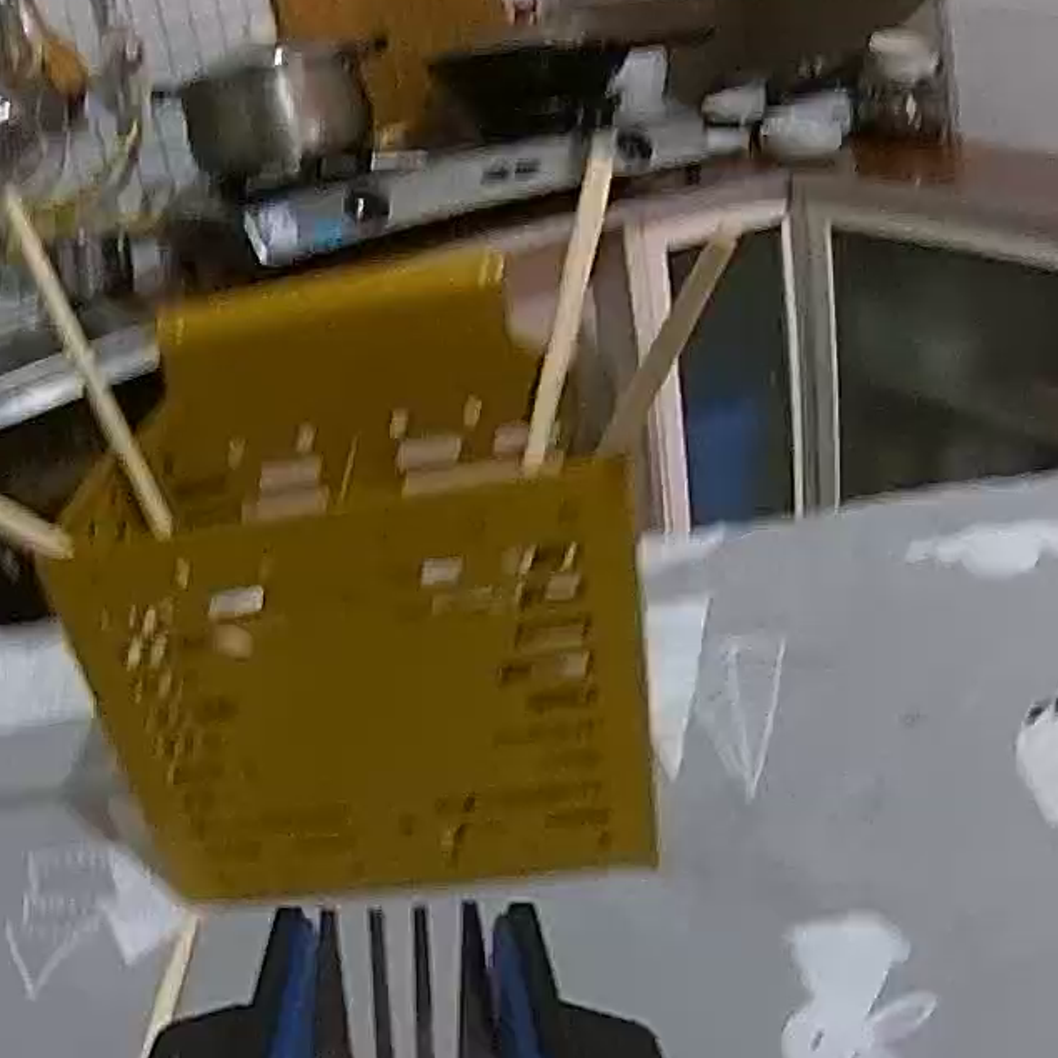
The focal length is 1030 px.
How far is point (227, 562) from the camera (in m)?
0.251
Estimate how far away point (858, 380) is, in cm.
141.6
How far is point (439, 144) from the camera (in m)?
1.453
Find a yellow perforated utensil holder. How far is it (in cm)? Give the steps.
Position in the image: (372, 665)
Opposite edges: (55, 608), (634, 551)
Span in pixels = √((634 − 55)² + (608 − 551)²) = 582 px
Actual span ≈ 15.0 cm
Depth = focal length × actual span / span in pixels = 1030 × 15.0 / 582 = 26.5 cm
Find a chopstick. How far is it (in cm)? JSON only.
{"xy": [149, 485], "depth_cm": 31.2}
